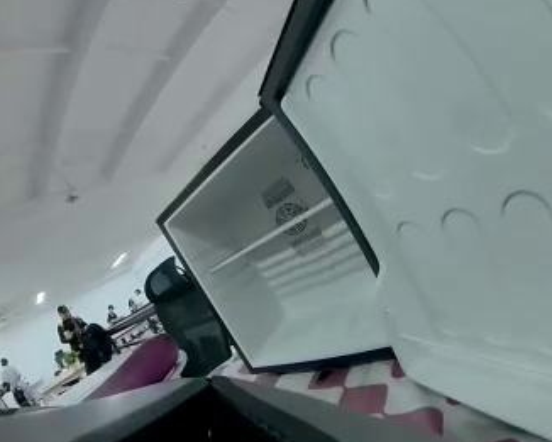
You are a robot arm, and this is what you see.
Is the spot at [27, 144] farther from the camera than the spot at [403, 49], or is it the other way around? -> spot at [27, 144]
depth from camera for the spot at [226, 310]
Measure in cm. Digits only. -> 59
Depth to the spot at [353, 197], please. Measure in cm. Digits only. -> 31
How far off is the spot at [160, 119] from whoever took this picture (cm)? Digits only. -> 384
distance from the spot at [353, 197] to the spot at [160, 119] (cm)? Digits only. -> 436
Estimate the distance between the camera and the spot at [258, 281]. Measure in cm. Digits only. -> 73
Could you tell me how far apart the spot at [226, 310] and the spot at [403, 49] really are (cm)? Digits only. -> 58
